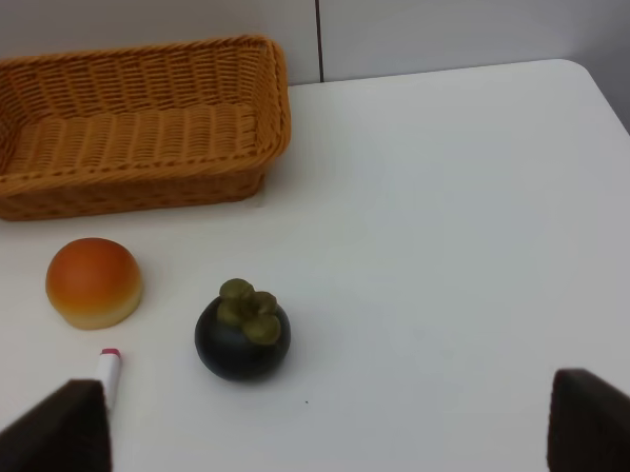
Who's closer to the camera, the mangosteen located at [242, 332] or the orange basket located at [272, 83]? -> the mangosteen
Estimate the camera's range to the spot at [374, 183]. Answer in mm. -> approx. 587 mm
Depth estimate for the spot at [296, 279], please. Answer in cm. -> approx. 50.8 cm
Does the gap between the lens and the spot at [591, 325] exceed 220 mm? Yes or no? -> yes
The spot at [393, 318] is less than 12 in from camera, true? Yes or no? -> no
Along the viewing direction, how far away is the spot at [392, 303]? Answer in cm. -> approx. 48.3 cm
